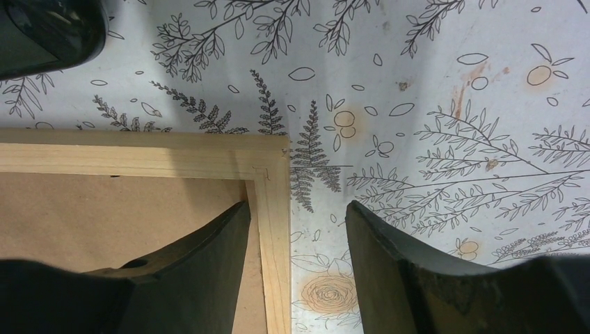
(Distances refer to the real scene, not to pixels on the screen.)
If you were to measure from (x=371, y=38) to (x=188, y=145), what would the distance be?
8.7cm

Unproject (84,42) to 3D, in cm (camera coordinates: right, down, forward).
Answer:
(-7.5, -4.5, 10.4)

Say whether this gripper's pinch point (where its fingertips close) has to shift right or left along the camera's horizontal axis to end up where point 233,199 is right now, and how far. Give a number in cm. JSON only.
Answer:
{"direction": "left", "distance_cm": 3.2}

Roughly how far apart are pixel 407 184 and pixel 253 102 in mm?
84

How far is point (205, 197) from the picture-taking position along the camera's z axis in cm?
15.1

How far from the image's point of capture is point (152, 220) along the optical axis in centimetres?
16.0

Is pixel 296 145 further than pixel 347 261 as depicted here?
No

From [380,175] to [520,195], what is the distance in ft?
0.238

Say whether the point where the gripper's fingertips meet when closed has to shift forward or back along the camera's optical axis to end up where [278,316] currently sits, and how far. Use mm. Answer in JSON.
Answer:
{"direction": "forward", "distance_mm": 41}

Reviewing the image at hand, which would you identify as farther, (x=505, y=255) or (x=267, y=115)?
(x=505, y=255)

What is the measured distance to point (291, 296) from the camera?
18.5cm

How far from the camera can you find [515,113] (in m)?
0.127

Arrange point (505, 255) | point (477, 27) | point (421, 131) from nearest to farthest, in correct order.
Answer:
point (477, 27) < point (421, 131) < point (505, 255)

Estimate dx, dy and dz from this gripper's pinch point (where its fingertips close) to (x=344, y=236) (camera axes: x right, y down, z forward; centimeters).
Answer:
(2.7, 1.9, 2.1)

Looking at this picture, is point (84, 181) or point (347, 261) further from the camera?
point (347, 261)

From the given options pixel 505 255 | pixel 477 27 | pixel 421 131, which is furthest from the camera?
pixel 505 255

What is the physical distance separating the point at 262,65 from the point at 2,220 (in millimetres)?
169

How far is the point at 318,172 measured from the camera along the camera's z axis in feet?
0.483

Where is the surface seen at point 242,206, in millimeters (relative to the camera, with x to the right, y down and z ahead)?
(-25, 16, 134)

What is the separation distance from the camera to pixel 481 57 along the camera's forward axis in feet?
0.380

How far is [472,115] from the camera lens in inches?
5.07

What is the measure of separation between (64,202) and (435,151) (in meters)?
0.188

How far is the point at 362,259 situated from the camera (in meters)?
0.110

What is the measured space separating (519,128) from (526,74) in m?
0.024

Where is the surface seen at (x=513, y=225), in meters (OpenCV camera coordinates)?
(0.117, 0.030, 0.161)

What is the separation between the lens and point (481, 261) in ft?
0.579

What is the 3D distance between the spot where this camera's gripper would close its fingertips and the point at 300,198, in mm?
8
